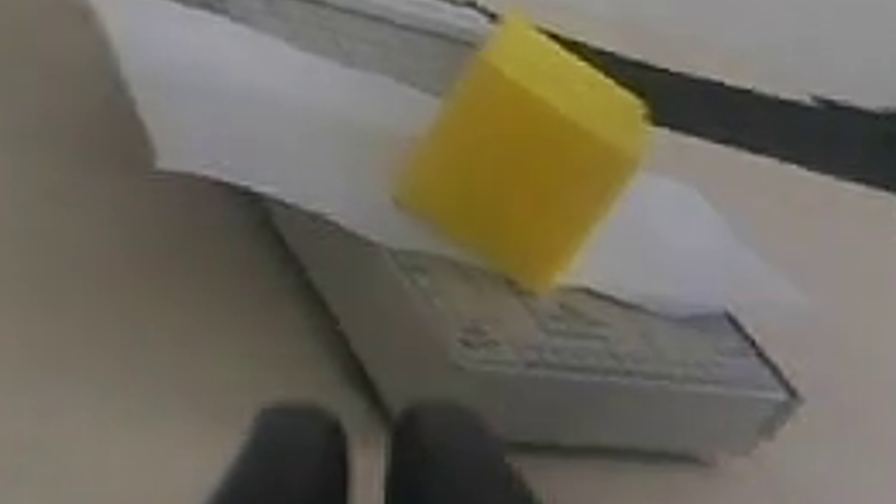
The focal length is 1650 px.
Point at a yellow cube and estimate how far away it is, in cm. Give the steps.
Pixel: (537, 138)
Endpoints: (466, 245), (586, 65)
Size in the image = √((586 - 466)² + (245 - 65)²) = 216 px
Actual size ≈ 7.5 cm
Distance = focal length × actual size / size in the image = 1650 × 7.5 / 216 = 57.3 cm
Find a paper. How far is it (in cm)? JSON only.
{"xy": [245, 111], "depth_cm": 55.3}
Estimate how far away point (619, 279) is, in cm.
60.6
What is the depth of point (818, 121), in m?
0.63
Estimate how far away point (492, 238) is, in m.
0.56
